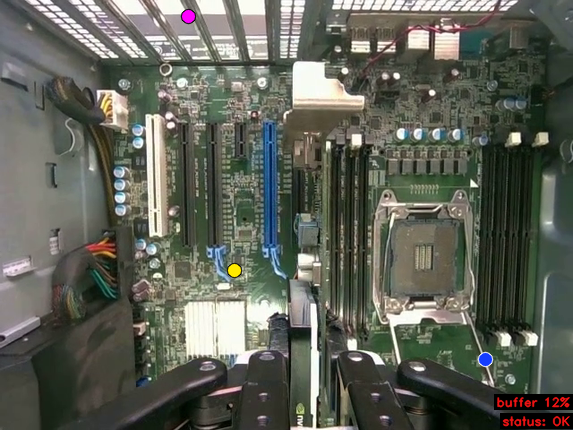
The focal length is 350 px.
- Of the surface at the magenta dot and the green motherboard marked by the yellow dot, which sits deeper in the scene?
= green motherboard marked by the yellow dot
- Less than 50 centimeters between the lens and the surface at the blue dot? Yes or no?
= Yes
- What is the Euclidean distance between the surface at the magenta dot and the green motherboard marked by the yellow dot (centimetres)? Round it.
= 17
